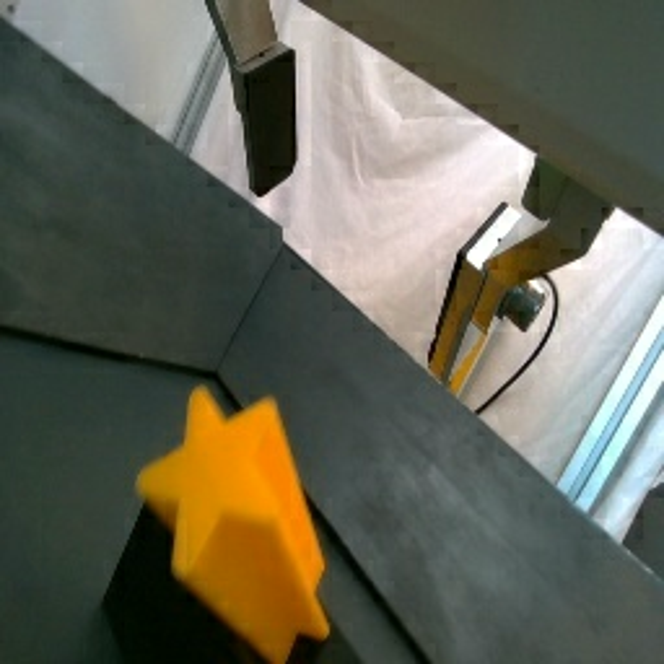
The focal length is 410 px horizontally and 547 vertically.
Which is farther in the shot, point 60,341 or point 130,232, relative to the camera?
point 130,232

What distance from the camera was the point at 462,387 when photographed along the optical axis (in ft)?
1.831

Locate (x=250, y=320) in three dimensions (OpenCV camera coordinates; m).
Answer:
(-0.101, -0.015, 0.558)

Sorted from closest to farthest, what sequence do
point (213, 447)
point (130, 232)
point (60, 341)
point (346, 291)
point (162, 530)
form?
point (213, 447) < point (162, 530) < point (60, 341) < point (130, 232) < point (346, 291)

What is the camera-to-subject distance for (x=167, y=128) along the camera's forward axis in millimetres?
977

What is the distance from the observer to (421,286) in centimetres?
63.7

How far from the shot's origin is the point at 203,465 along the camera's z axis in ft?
0.479

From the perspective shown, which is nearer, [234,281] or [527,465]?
[527,465]

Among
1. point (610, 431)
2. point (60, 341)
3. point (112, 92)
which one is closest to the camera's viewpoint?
point (60, 341)

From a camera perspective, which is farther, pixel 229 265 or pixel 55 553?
pixel 229 265

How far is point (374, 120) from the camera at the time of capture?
74.9cm

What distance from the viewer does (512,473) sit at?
434 mm

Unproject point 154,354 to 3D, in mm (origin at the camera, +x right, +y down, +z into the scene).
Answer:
(-184, 16, 438)

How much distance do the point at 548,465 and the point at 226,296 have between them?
1.468 feet

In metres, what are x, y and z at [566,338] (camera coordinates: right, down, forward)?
(0.318, 0.003, 0.528)

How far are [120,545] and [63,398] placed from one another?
0.120 m

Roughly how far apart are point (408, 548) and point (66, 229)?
393 millimetres

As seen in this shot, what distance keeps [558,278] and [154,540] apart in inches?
21.54

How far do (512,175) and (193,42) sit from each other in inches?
30.44

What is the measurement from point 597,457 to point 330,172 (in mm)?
556

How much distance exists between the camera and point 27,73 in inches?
14.23

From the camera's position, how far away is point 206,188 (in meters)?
0.529

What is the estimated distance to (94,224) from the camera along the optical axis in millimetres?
397
